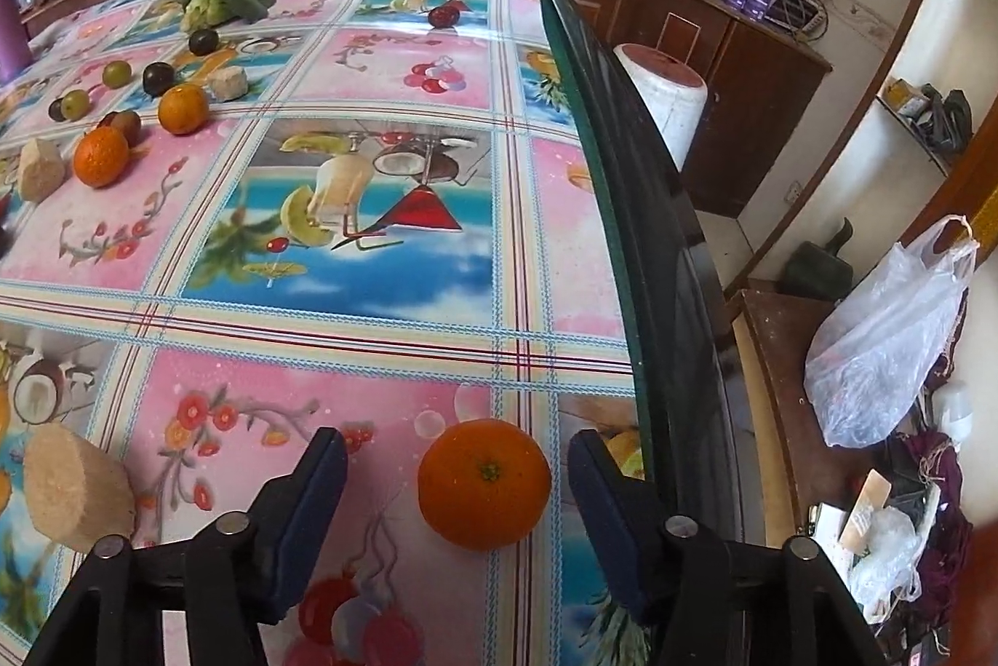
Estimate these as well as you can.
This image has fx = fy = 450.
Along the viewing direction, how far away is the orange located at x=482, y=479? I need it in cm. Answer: Depth: 10.1 cm.
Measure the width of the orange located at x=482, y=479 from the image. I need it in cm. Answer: Roughly 3.3 cm.
